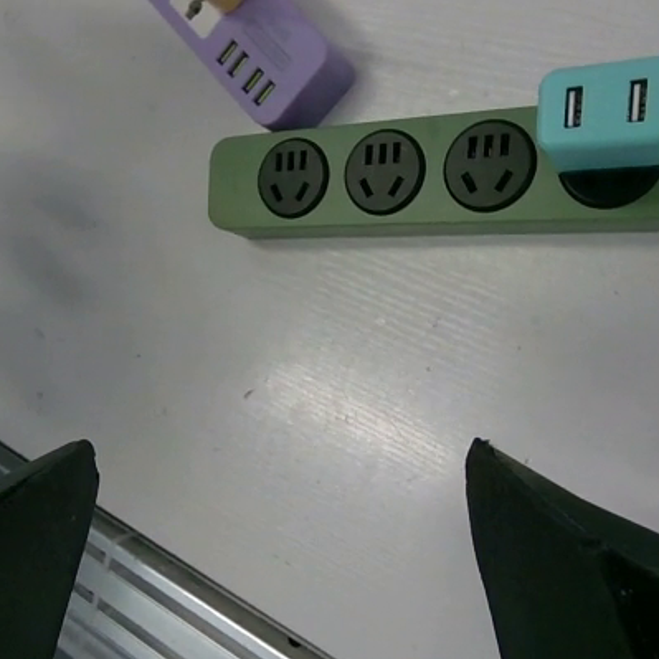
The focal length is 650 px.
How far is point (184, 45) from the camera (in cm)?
36.1
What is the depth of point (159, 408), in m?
0.381
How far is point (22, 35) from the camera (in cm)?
42.0
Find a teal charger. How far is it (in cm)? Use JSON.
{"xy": [608, 116], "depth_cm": 19.7}
